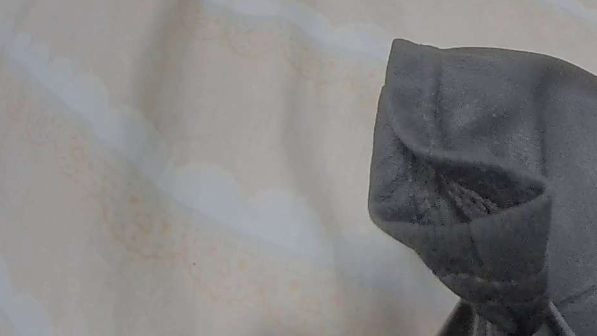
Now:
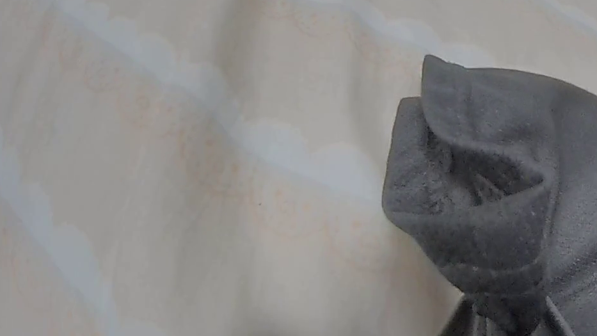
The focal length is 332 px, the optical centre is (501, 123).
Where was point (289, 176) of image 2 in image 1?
[220, 230]
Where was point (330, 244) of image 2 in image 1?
[268, 308]
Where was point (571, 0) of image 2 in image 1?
out of view
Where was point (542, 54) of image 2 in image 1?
[517, 50]
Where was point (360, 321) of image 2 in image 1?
out of view
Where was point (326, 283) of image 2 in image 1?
out of view
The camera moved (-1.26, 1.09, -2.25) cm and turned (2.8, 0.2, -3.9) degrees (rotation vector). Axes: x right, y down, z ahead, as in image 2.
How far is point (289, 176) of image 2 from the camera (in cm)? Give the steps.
In image 1: (220, 230)
Lens distortion: too large to triangulate
Estimated depth ≈ 9.2 cm
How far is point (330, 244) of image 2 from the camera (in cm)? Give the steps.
In image 1: (268, 308)
Lens distortion: too large to triangulate
Estimated depth ≈ 8.7 cm
